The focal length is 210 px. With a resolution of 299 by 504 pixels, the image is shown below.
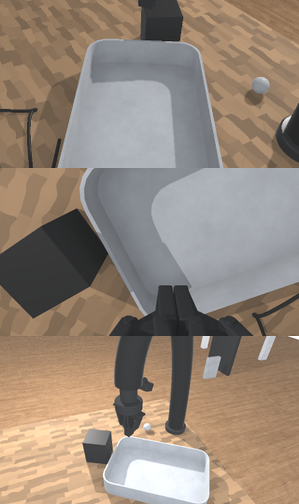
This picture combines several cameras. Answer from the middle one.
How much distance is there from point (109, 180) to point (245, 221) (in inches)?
7.11

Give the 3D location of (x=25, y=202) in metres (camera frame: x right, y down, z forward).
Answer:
(-0.160, -0.065, 0.276)

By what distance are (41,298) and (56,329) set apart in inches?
6.40

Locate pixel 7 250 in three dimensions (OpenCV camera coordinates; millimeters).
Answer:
(-133, -2, 198)

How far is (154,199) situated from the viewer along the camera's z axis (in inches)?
10.55

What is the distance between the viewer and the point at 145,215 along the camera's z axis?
275mm

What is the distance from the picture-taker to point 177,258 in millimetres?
296

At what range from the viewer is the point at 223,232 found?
28.1 cm

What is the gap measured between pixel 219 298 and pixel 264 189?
5.76 inches

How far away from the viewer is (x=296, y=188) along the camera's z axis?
259 mm

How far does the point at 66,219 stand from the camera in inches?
9.36

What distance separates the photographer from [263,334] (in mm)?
338

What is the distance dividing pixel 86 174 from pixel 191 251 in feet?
0.538

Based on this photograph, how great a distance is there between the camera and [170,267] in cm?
30.1

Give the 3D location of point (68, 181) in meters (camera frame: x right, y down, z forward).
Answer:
(-0.102, -0.087, 0.266)

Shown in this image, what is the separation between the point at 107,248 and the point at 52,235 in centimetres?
5.9

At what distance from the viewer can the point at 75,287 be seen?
0.211 meters

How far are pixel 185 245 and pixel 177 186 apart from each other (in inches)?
3.10
